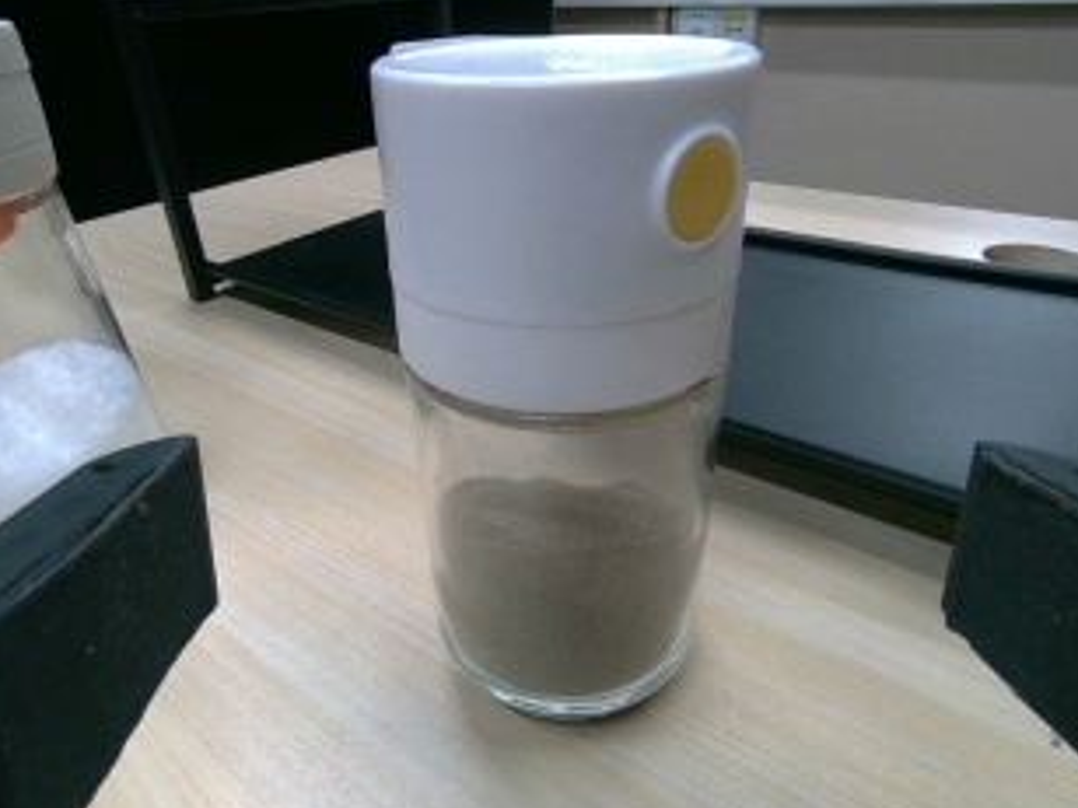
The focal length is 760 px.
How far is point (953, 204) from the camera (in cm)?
149.7
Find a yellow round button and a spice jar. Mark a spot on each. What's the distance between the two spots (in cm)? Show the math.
Yellow round button: at (701, 183), depth ≈ 10.7 cm
Spice jar: at (561, 138), depth ≈ 10.1 cm
Offset in the image plane ≈ 2.1 cm
Depth offset = 10.7 − 10.1 = 0.6 cm
Straight-line distance = √(offset in the image plane² + depth offset²) = √(2.1² + 0.6²) = 2.2 cm
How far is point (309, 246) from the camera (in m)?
0.446
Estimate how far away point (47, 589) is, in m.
0.062
